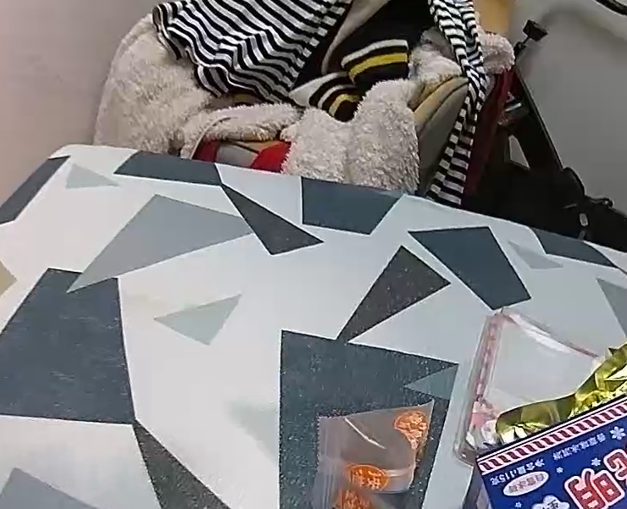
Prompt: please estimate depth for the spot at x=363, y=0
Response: About 73.7 cm.

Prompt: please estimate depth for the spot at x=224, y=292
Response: About 36.1 cm.

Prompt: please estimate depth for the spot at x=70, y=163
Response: About 49.5 cm.

